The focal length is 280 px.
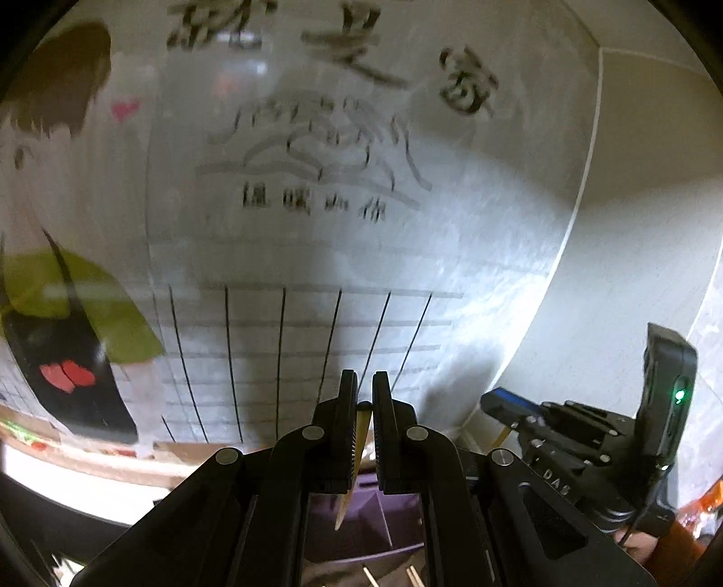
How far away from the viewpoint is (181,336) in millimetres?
173

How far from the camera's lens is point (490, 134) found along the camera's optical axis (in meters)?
0.169

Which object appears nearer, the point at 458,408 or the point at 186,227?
the point at 186,227

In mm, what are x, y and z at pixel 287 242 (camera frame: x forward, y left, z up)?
(168, 47, 39)

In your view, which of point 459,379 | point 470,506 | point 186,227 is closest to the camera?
point 470,506

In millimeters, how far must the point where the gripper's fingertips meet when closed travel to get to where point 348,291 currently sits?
86

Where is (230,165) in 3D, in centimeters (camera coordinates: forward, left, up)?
(13.0, 7.4, 7.9)

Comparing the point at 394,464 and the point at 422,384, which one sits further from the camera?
the point at 422,384

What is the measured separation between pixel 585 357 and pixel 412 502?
11.12 inches

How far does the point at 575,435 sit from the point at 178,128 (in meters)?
0.320

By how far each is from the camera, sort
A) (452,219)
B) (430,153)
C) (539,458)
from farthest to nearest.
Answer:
1. (452,219)
2. (430,153)
3. (539,458)

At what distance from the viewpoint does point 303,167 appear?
146 millimetres

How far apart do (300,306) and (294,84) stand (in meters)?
0.149

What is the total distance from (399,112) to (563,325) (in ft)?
0.970

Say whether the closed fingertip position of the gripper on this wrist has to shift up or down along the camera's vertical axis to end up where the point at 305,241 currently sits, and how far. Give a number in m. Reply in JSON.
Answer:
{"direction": "up", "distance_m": 0.075}

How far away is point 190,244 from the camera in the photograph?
14.5 cm

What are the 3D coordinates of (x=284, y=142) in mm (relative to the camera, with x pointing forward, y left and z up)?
(134, 45, 92)

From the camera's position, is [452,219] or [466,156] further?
[452,219]

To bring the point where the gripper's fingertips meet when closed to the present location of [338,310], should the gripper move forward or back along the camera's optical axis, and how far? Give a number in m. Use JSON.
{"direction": "forward", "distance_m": 0.079}

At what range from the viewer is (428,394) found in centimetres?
32.3

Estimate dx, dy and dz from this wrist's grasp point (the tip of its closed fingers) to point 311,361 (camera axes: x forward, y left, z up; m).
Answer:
(0.097, 0.043, -0.012)

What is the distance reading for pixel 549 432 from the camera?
0.129m

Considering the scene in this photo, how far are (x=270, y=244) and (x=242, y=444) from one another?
0.230 m

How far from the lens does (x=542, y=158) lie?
0.638 ft

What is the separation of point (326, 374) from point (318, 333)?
0.048 meters

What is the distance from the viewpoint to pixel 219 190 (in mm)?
135

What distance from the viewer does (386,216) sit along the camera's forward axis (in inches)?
7.13
